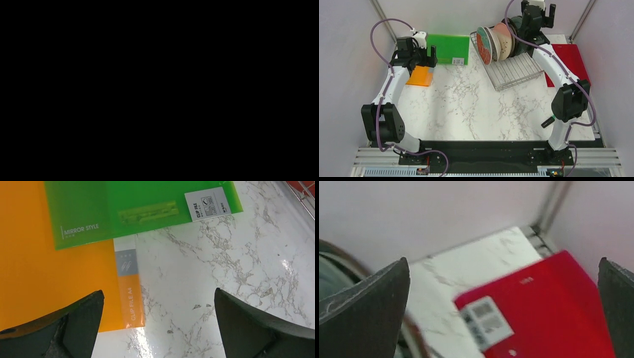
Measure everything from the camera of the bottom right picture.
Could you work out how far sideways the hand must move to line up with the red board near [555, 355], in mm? 75 mm to the right
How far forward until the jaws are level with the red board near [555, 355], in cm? 8.7 cm
